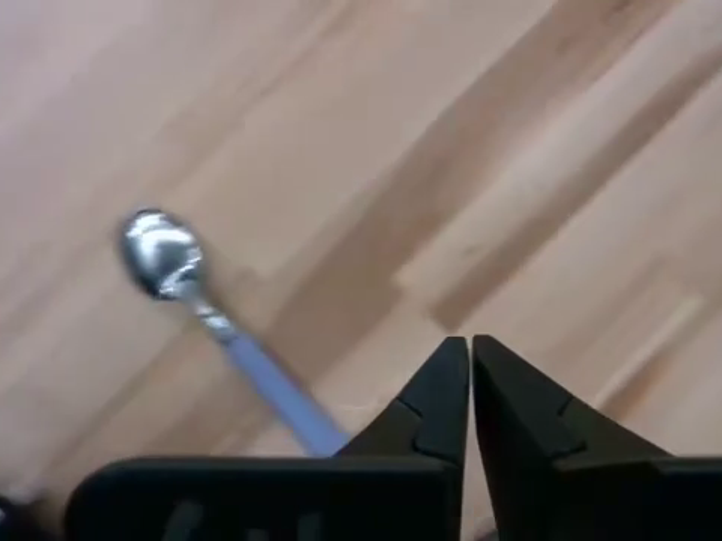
To get to the blue handle at (316, 430), what vertical direction in the photo does the spoon at (163, 257) need to move in? -> down
I need the spoon at (163, 257) lined up with the gripper without moving the gripper. Should I move it left or right, as it appears in the image? -> right
Is the gripper to the left or right of the blue handle at (316, 430) in the image? -> right
